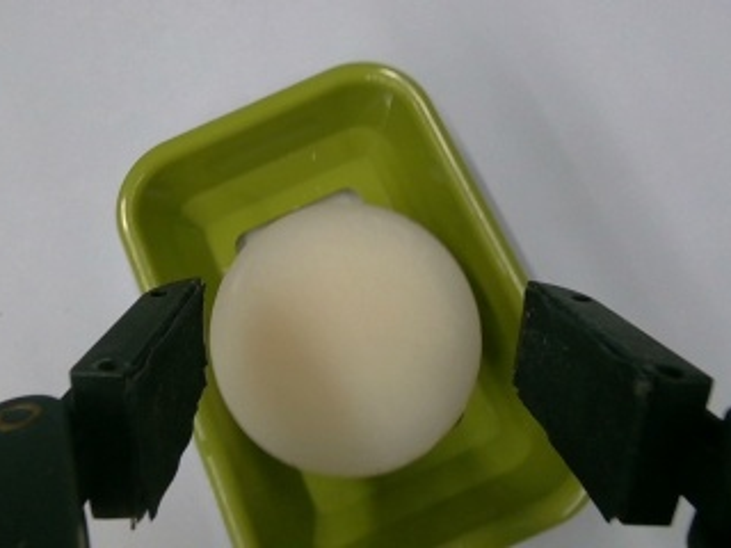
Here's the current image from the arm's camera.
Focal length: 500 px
[request] Which is closest to the camera between the cream-white ball and the small green dish?
[A] the cream-white ball
[B] the small green dish
[reply] [A]
[request] Let's figure out how wide the cream-white ball is.
[A] 10.6 cm
[B] 2.4 cm
[C] 3.9 cm
[D] 6.4 cm
[reply] [D]
